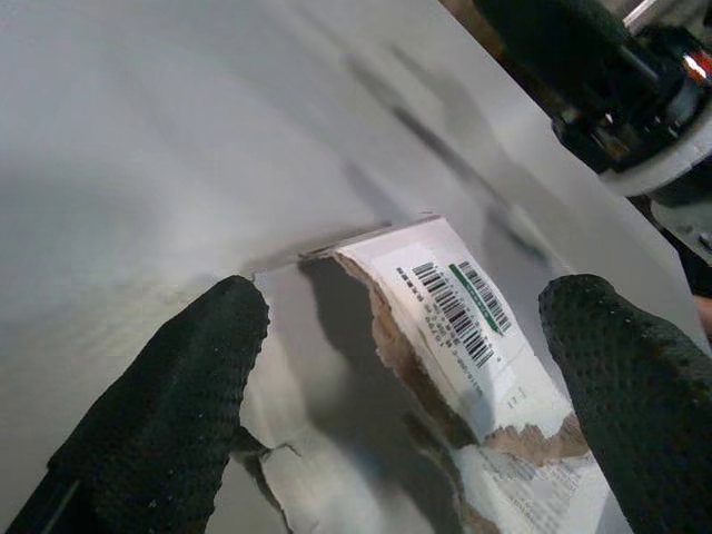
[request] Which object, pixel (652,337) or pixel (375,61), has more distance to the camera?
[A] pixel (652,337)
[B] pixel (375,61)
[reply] [B] pixel (375,61)
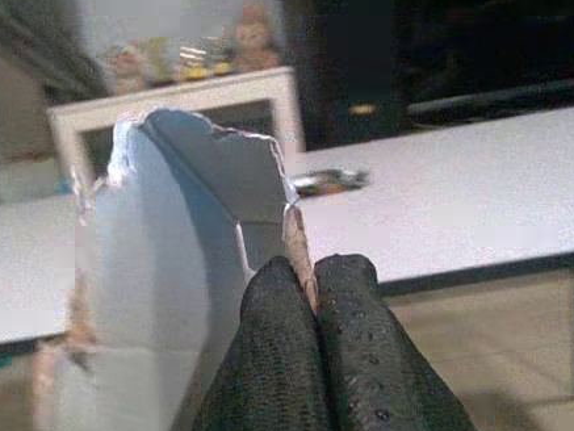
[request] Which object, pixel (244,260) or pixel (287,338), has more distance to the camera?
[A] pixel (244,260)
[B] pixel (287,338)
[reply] [A] pixel (244,260)
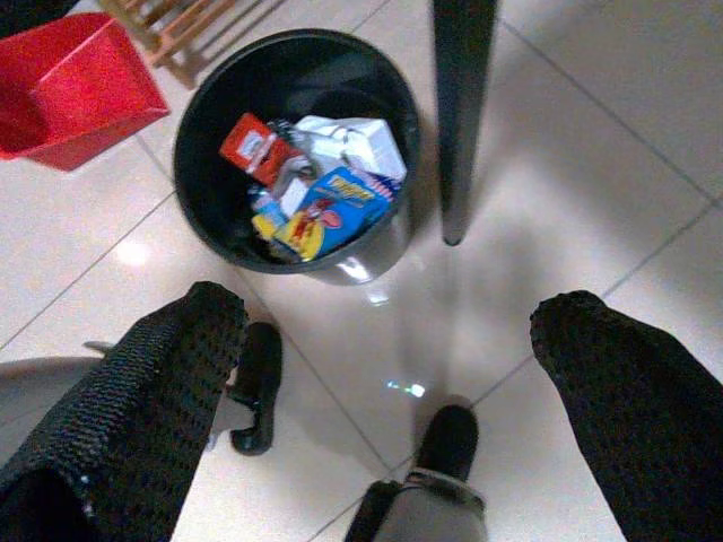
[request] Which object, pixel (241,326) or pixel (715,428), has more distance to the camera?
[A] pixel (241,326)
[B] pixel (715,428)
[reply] [A] pixel (241,326)
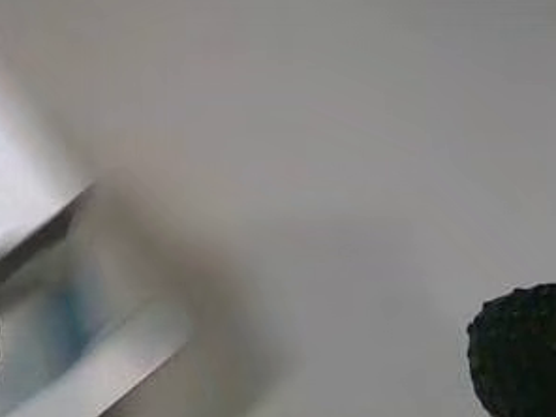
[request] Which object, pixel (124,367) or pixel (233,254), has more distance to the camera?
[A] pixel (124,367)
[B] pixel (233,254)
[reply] [B] pixel (233,254)
